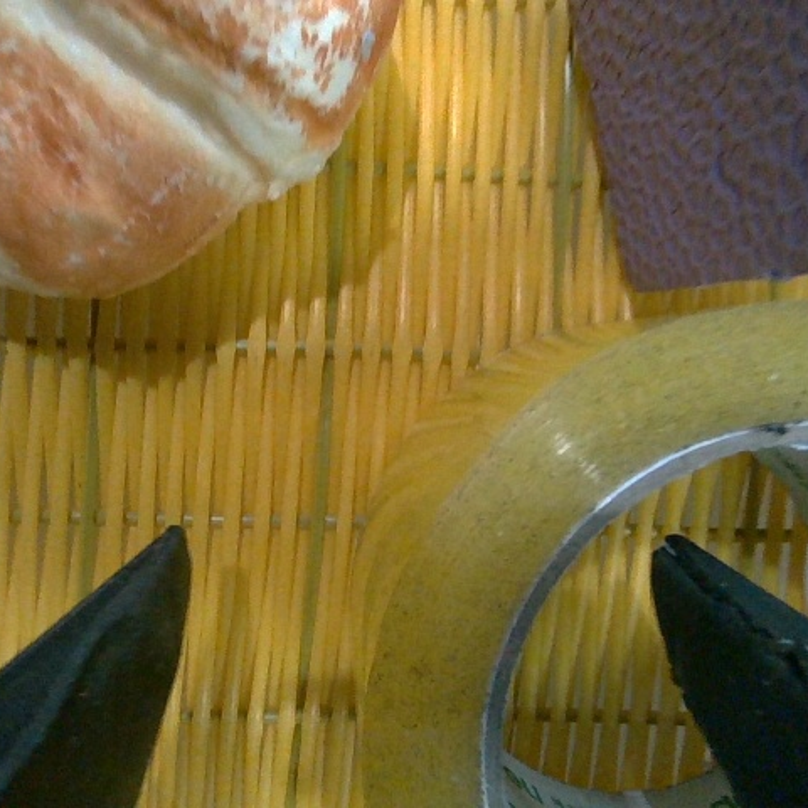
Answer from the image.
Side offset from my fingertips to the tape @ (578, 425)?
From here, 1.8 cm right.

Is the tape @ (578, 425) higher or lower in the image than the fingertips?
In the image, the tape @ (578, 425) appears higher than the fingertips.

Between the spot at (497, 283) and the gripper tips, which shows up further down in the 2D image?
The gripper tips are further down in the 2D image.

